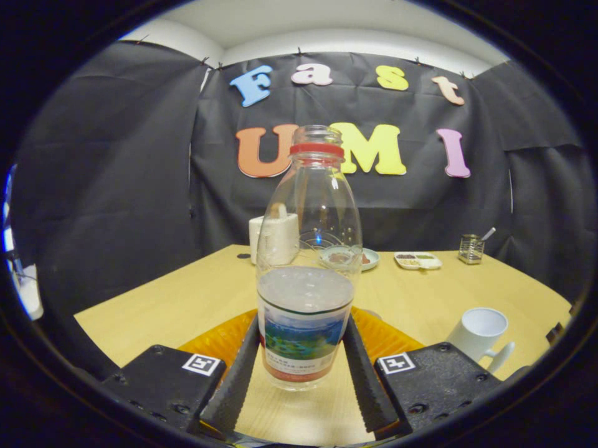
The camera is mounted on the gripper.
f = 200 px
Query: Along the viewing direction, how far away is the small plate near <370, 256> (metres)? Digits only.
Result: 0.606
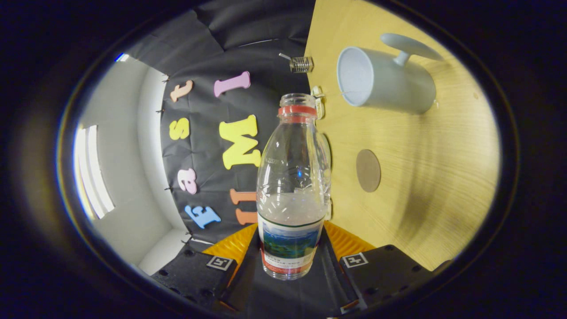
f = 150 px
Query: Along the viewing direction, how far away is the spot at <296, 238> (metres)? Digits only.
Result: 0.094
